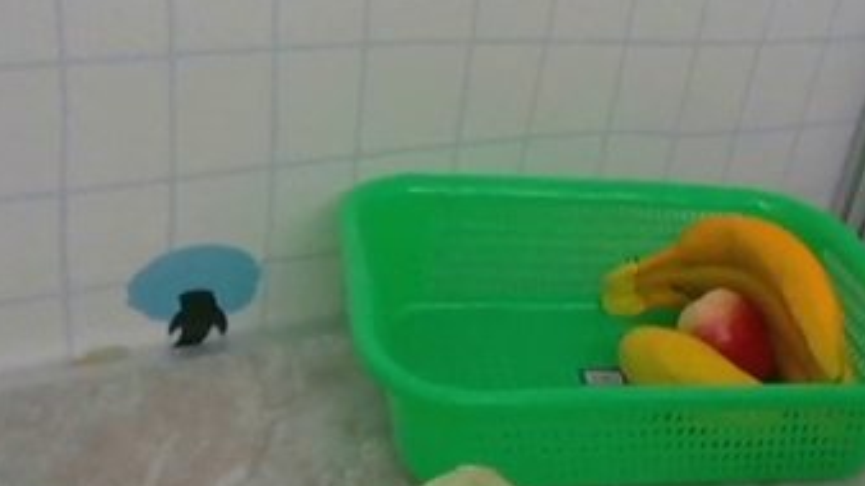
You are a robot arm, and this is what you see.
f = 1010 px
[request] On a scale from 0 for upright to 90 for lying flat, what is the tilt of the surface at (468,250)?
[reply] about 11°
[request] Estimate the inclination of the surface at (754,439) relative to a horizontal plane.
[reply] about 73°
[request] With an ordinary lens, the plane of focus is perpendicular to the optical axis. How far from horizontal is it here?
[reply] about 62°
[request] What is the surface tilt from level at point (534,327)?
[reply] about 1°
